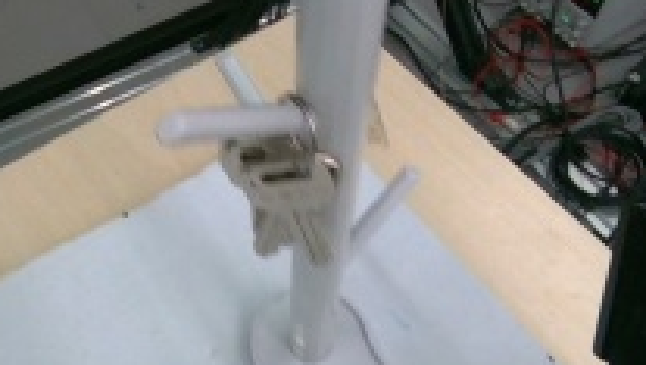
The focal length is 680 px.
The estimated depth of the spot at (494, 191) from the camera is 0.42 meters.
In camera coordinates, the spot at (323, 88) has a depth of 0.17 meters.
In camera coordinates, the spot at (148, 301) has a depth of 0.35 meters.
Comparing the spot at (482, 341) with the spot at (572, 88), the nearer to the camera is the spot at (482, 341).
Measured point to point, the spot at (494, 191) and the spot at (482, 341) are 0.11 meters apart.
